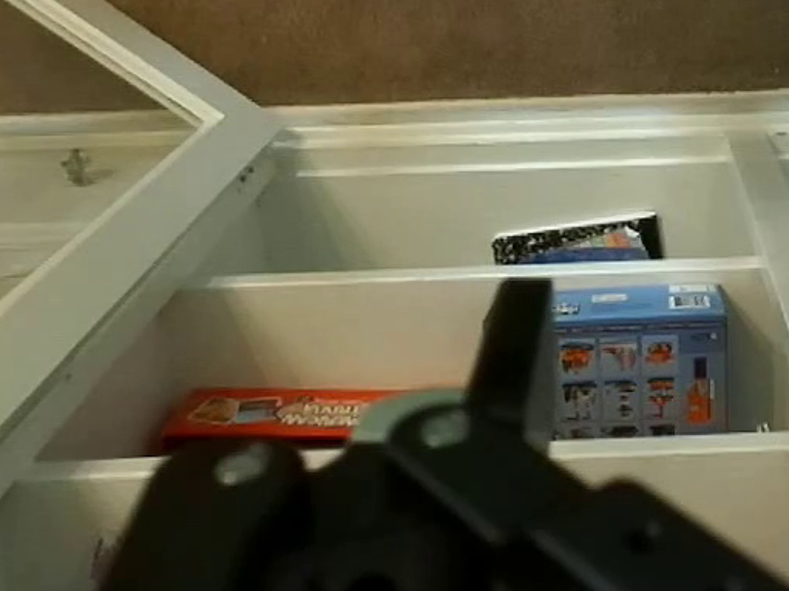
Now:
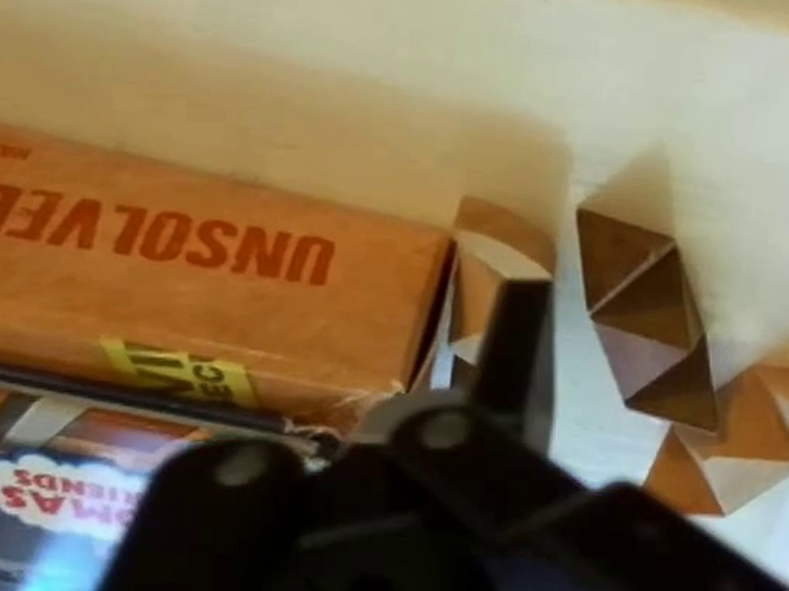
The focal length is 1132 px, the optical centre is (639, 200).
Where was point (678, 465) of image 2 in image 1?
out of view
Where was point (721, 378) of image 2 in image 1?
out of view
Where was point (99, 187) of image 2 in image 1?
out of view
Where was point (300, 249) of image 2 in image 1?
out of view
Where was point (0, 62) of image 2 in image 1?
out of view
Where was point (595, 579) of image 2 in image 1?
on the gripper
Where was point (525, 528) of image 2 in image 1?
on the gripper
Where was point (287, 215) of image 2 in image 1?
out of view
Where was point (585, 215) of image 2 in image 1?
out of view
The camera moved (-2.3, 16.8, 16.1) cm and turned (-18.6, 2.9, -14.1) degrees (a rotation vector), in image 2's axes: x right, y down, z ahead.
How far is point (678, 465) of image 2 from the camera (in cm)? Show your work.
Match in image 1: out of view, so can't triangulate
Estimated depth ≈ 30.9 cm
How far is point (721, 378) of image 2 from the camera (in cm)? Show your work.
Match in image 1: out of view, so can't triangulate
Estimated depth ≈ 30.3 cm
